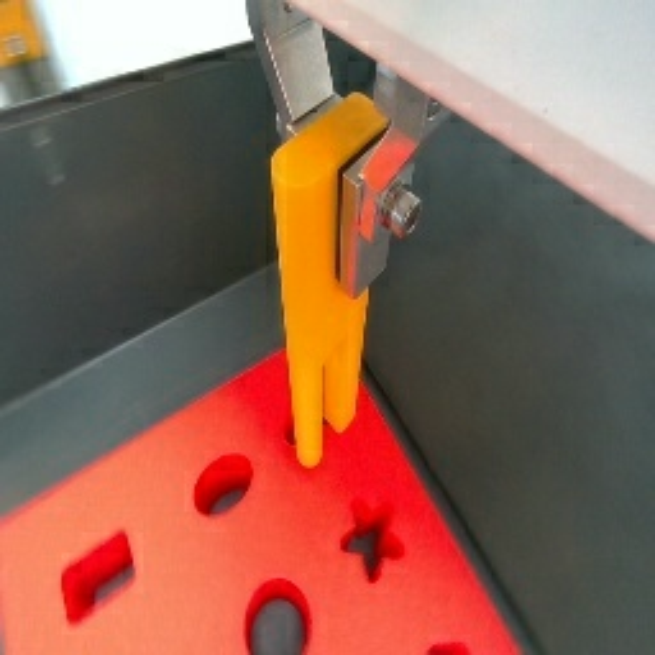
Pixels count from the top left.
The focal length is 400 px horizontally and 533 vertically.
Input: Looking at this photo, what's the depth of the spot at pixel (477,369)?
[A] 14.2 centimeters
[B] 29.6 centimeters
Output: B
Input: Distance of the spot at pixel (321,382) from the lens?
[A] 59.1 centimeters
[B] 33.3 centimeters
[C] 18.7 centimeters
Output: C
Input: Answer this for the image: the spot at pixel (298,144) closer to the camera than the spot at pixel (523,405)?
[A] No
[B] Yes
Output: B
